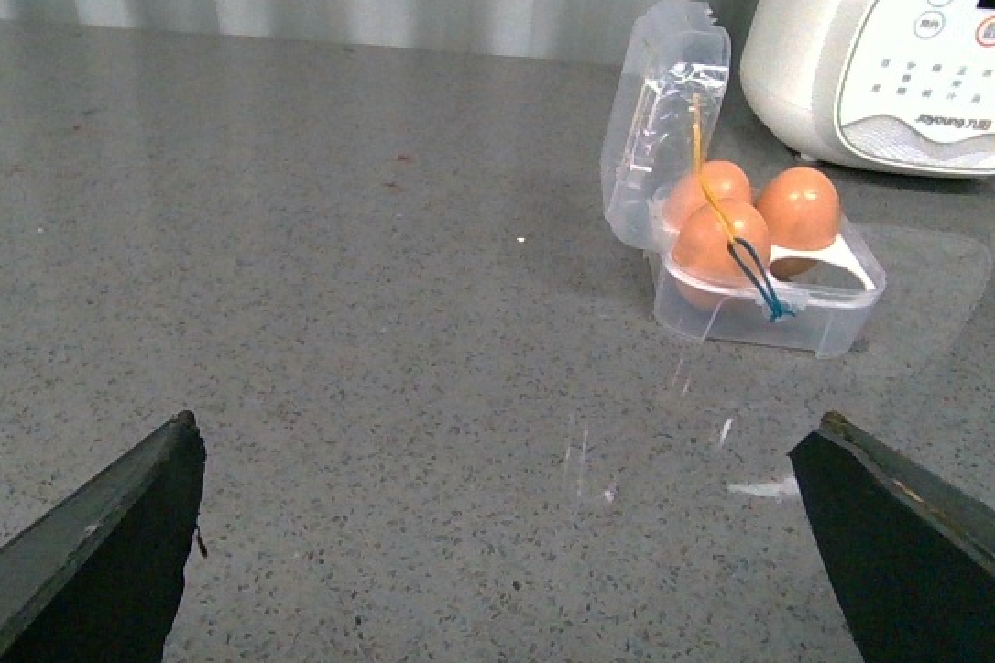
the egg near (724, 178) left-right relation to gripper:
right
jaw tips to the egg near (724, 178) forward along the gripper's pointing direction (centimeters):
25.7
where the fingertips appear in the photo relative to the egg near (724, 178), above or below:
below
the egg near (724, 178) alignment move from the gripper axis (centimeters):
right: 13.4, down: 6.3
